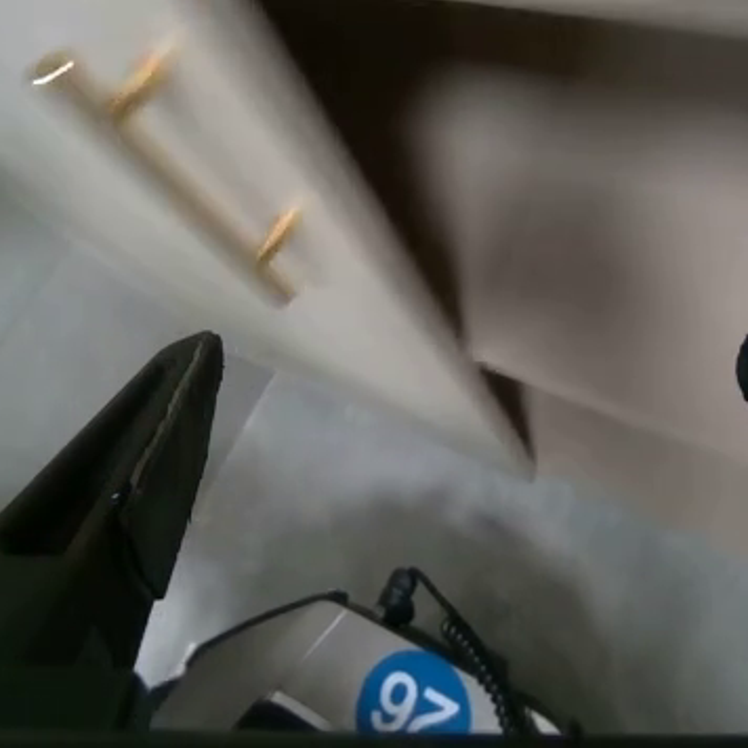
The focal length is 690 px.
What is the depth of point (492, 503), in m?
0.825
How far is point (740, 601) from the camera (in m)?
0.703
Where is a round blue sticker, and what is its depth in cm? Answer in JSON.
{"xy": [410, 698], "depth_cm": 58.8}
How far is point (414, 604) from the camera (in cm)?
65.7
